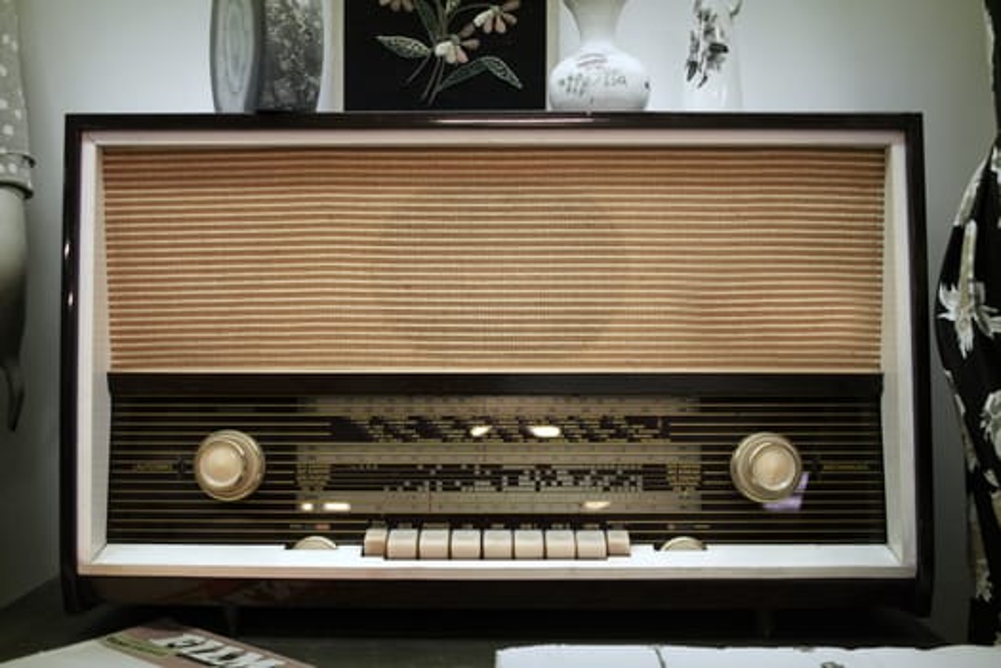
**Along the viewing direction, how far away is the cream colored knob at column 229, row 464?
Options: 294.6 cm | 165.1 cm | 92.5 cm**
92.5 cm

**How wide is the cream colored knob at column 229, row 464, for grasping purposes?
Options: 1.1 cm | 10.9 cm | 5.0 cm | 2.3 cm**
5.0 cm

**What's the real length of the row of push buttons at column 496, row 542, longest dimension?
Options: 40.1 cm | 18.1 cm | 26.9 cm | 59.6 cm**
18.1 cm

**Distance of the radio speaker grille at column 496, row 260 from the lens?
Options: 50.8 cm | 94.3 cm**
94.3 cm

